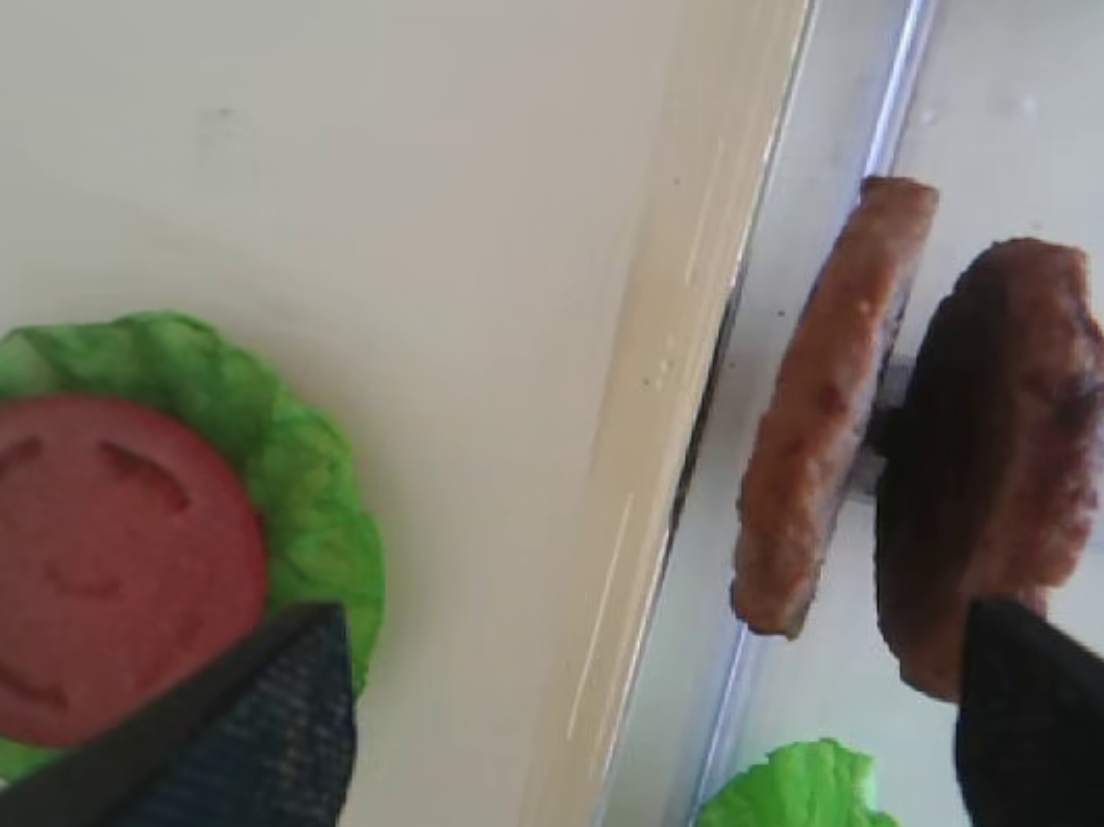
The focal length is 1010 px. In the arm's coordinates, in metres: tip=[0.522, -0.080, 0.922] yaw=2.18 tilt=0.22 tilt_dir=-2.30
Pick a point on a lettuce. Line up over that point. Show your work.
Lettuce: pixel (163, 361)
Spot straight below the gripper: (679, 470)
Offset right in the picture ≈ -0.116 m
Offset up in the picture ≈ 0.027 m
Picture right, in the arm's axes = (cos(yaw), sin(yaw)) = (cos(2.18), sin(2.18)) = (-0.572, 0.820)
Picture up, in the arm's axes = (-sin(yaw), cos(yaw)) = (-0.820, -0.572)
Move = offset right · picture right + offset up · picture up = -0.116 · (-0.572, 0.820) + 0.027 · (-0.820, -0.572) = (0.044, -0.111) m
Goal = tip + move = (0.522, -0.080) + (0.044, -0.111) = (0.566, -0.191) m
Distance to move = √(0.044² + (-0.111)²) = 0.119 m
Lined up already (within 0.02 m)? 0.119 ≥ 0.02, so no
